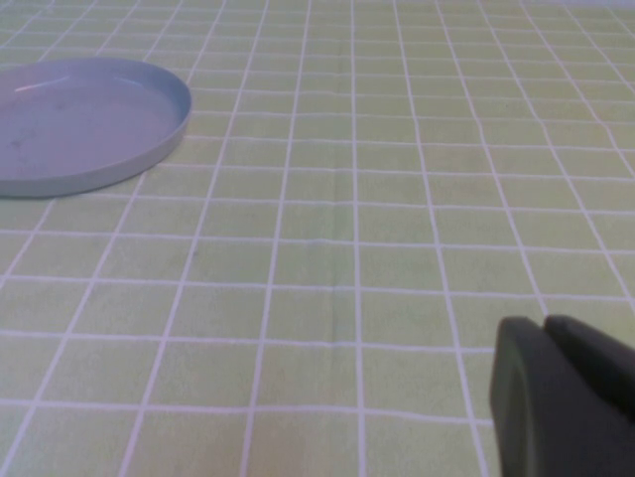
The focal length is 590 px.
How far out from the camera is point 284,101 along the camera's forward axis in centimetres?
50.3

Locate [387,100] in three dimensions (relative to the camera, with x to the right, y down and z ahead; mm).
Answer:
(67, -124, 513)

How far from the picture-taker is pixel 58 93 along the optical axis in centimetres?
49.8

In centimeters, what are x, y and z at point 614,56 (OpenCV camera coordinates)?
(31.2, -19.3, 61.5)

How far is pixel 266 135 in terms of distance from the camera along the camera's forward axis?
458 millimetres

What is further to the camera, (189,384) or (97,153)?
(97,153)

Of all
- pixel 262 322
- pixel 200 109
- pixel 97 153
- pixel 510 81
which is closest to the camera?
pixel 262 322

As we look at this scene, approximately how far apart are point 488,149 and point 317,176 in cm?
13.8

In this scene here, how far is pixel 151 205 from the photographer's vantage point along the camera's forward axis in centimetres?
38.1

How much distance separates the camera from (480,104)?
51.5cm

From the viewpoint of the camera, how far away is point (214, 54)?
1.883 ft

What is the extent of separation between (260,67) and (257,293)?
0.988 feet

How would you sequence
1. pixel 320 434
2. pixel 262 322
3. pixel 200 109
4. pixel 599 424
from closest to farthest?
pixel 599 424 < pixel 320 434 < pixel 262 322 < pixel 200 109

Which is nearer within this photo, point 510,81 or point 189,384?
point 189,384

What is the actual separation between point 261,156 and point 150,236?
0.373 ft

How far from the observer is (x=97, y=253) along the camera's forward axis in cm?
34.2

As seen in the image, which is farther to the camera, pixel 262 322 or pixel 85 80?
pixel 85 80

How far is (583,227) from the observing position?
385 mm

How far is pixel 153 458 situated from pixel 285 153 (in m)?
0.250

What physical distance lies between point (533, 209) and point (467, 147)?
82 mm

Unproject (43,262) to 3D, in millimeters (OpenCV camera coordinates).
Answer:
(-148, 10, 334)

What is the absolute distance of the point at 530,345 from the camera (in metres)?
0.103

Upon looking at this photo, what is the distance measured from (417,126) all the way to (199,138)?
17.2 centimetres
